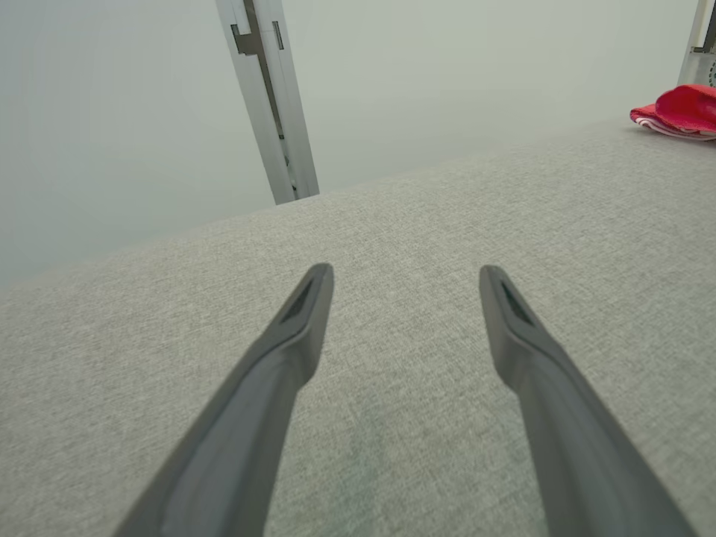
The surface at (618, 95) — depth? 0.765 meters
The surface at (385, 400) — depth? 0.131 meters
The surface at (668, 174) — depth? 0.248 meters
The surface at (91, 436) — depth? 0.140 meters
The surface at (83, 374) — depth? 0.167 meters
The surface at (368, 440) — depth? 0.121 meters
